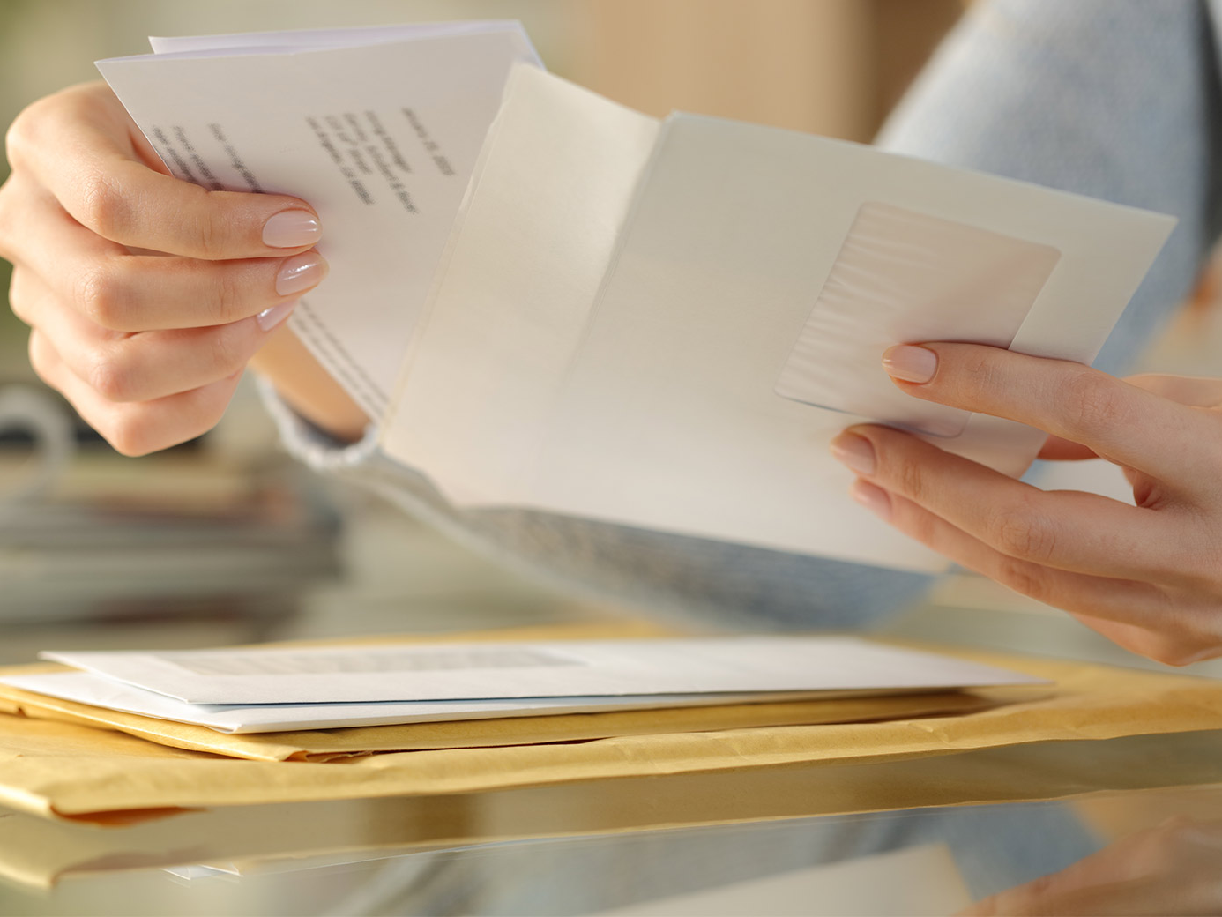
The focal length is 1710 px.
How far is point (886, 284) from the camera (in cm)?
34.3
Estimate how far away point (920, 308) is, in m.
0.35
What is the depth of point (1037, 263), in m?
0.34
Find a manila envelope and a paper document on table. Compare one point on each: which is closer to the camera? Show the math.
Manila envelope: at (420, 738), depth ≈ 31.3 cm
Paper document on table: at (536, 670), depth ≈ 36.5 cm
Compare the depths: 31.3 < 36.5
Closer: manila envelope
